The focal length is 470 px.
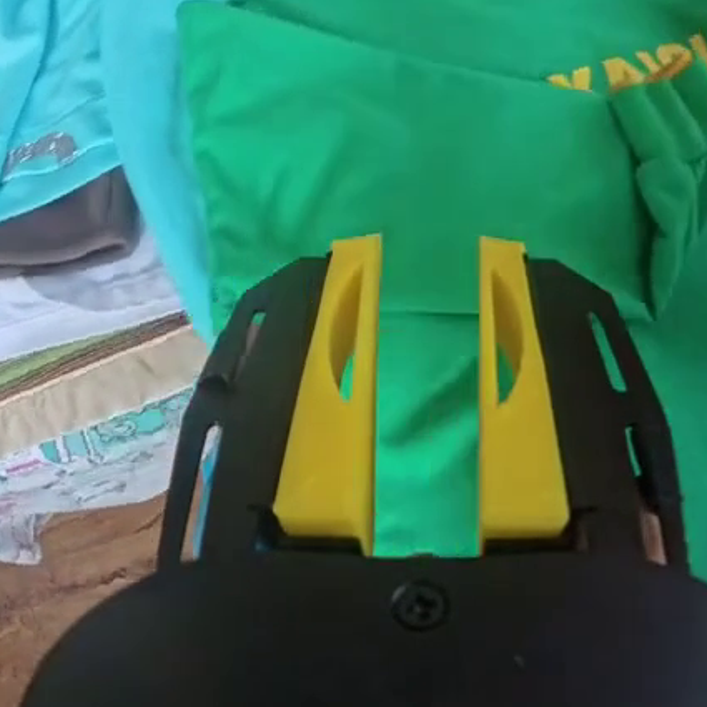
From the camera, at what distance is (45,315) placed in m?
0.31

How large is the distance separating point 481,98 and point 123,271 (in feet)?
0.96

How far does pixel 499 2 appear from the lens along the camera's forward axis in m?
0.32

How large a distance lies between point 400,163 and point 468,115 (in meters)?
0.07

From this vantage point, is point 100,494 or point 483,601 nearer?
point 483,601

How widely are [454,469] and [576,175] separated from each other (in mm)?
218

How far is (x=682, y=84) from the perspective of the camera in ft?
0.93

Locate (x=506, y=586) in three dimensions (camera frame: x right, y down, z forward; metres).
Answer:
(0.018, 0.030, 0.054)

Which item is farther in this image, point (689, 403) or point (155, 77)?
point (155, 77)

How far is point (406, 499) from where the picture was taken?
0.25 m

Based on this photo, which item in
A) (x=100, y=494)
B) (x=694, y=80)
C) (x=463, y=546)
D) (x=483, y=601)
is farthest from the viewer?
(x=100, y=494)

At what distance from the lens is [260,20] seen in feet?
0.93

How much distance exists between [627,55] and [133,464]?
0.60 meters

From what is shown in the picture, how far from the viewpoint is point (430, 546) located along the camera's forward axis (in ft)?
0.80

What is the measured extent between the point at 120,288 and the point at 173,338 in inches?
2.15

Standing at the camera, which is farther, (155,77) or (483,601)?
(155,77)

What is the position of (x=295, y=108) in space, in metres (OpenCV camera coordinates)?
(-0.043, -0.157, 0.281)

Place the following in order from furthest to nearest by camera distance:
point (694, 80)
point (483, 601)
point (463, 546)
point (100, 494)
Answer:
1. point (100, 494)
2. point (694, 80)
3. point (463, 546)
4. point (483, 601)

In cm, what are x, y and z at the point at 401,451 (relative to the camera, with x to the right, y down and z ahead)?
(2.5, 5.3, 25.4)

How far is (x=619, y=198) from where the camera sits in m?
0.28

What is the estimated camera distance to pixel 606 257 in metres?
0.27

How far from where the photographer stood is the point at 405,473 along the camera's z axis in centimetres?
25.3

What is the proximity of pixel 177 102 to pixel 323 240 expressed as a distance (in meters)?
0.17
